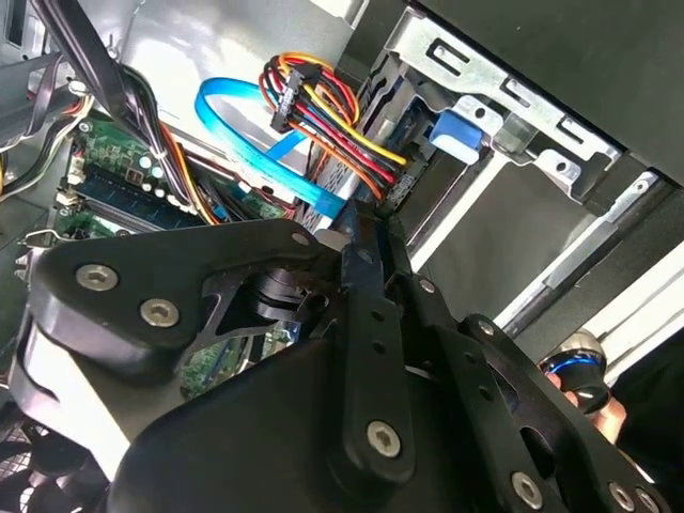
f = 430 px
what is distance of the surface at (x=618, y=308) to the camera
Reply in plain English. The distance from the camera to the surface at (x=618, y=308) is 0.388 meters.
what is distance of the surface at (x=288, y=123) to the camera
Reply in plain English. The distance from the camera to the surface at (x=288, y=123) is 0.152 meters.
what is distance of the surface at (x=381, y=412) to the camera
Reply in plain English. The distance from the camera to the surface at (x=381, y=412) is 0.067 meters.
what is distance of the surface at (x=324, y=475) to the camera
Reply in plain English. The distance from the camera to the surface at (x=324, y=475) is 0.062 meters.
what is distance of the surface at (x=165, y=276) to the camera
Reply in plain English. The distance from the camera to the surface at (x=165, y=276) is 0.077 meters.
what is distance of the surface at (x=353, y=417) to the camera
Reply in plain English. The distance from the camera to the surface at (x=353, y=417) is 0.064 meters.
